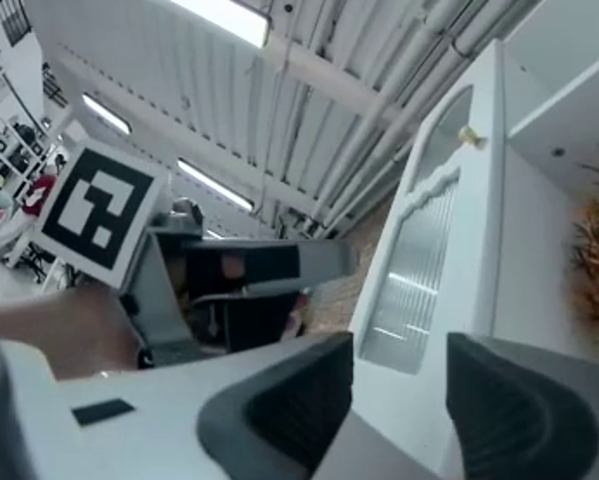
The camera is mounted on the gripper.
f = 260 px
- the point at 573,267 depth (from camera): 0.17 m
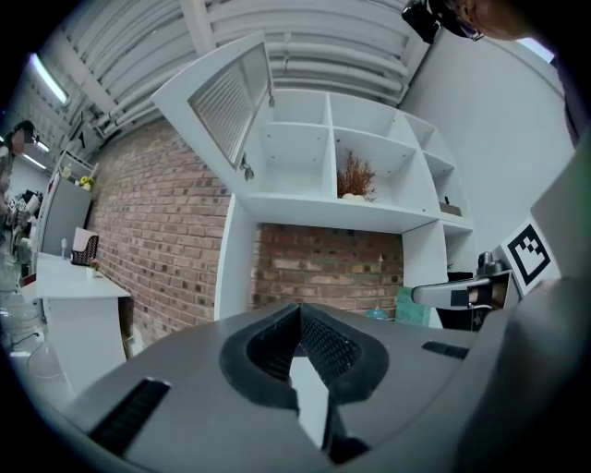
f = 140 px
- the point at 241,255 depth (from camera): 0.44 m
